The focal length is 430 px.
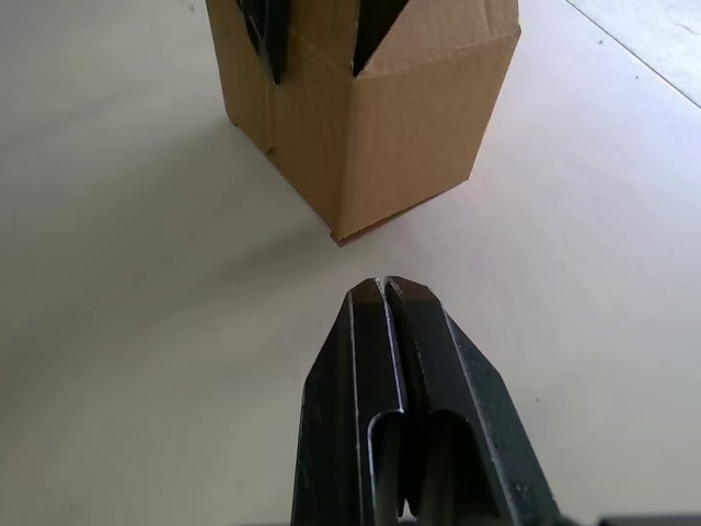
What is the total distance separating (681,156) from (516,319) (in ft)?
0.445

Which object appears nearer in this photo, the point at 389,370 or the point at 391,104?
the point at 389,370

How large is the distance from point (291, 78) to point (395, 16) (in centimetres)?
4.7

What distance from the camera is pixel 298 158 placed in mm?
167

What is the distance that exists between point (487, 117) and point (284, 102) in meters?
0.078

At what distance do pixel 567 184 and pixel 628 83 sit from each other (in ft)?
0.300

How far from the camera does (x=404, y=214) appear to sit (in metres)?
0.189

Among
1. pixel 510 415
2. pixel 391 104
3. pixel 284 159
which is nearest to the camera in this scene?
pixel 510 415

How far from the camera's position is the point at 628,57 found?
0.250 m

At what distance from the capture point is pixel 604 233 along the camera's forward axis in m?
0.190

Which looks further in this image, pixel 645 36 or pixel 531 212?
pixel 645 36

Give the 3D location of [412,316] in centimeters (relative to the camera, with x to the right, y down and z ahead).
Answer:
(1.0, 1.0, 7.4)

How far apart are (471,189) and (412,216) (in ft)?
0.108

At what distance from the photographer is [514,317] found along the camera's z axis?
0.557ft

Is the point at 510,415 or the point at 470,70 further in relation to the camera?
the point at 470,70

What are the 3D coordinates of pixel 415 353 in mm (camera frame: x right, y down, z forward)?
(10, 14, 66)

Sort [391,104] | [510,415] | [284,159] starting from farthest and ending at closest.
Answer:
1. [284,159]
2. [391,104]
3. [510,415]

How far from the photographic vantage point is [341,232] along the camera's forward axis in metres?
0.164

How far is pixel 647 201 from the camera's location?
0.200 metres

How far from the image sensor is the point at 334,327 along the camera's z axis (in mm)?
75

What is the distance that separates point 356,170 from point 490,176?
0.085 m

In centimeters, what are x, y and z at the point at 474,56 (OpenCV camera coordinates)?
(4.0, -6.7, 13.9)

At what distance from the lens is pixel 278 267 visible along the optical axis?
17.3 centimetres
